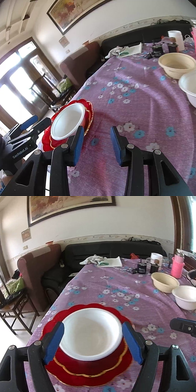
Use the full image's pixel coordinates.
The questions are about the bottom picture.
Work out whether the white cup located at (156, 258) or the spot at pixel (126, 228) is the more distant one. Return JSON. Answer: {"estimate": "spot at pixel (126, 228)"}
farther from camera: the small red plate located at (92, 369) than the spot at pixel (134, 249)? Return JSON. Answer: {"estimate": false}
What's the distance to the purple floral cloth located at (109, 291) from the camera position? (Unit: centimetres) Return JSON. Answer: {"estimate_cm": 39.5}
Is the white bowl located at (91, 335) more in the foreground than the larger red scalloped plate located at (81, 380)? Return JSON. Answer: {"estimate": false}
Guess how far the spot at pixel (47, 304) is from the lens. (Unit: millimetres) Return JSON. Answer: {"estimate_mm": 1494}
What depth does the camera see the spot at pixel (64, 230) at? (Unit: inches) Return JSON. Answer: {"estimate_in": 61.4}
